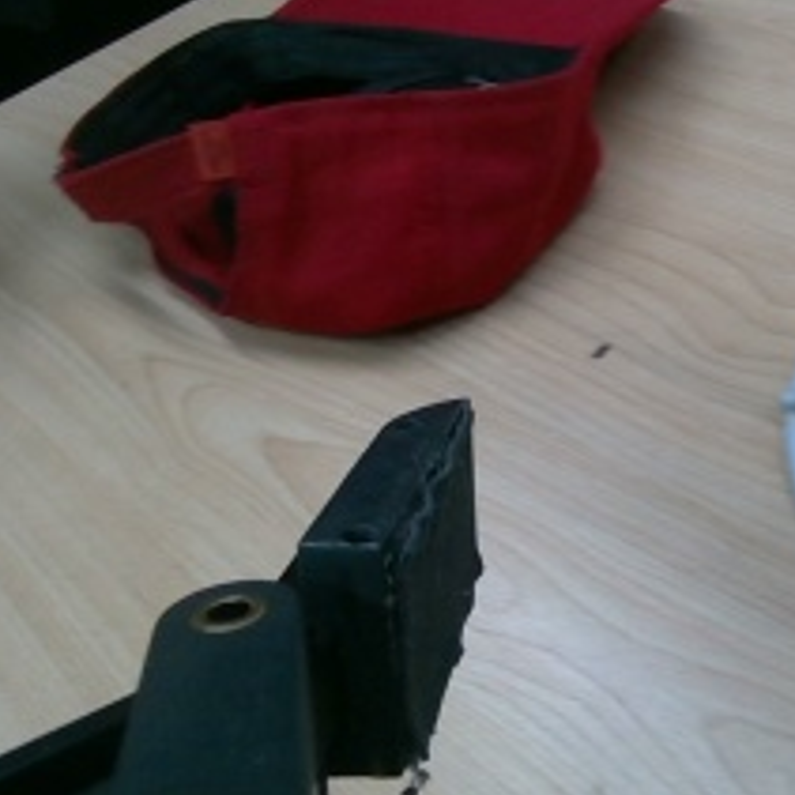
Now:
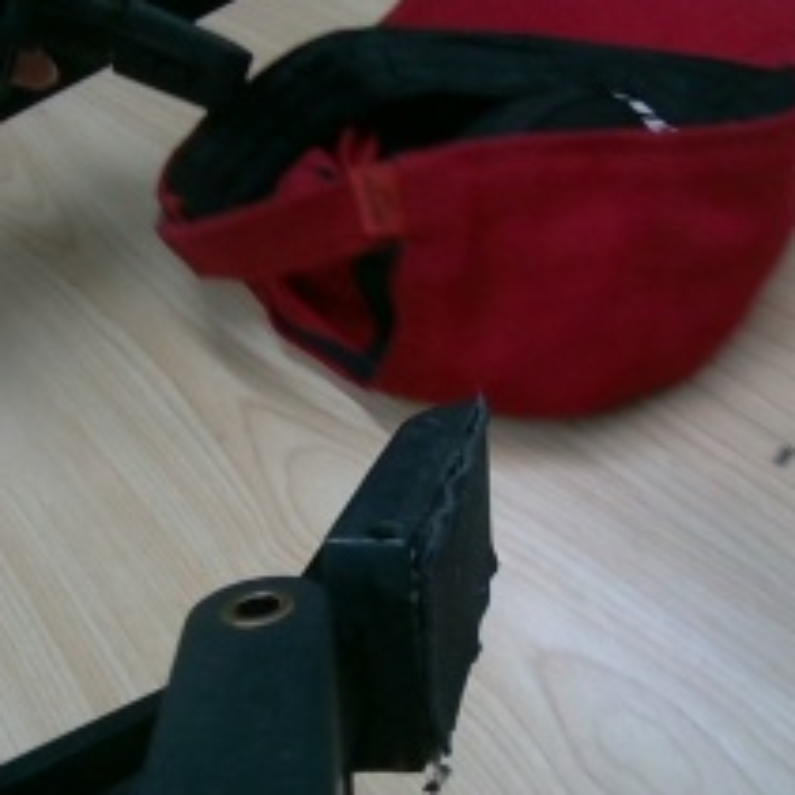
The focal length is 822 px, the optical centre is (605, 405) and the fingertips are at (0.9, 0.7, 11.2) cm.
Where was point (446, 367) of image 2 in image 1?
[276, 292]
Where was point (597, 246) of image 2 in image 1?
[396, 188]
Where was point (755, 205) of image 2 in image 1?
[526, 151]
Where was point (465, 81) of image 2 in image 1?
[344, 66]
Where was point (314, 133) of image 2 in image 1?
[216, 107]
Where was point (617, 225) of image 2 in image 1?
[412, 170]
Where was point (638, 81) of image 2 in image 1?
[494, 67]
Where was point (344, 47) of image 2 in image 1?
[239, 35]
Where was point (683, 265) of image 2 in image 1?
[471, 202]
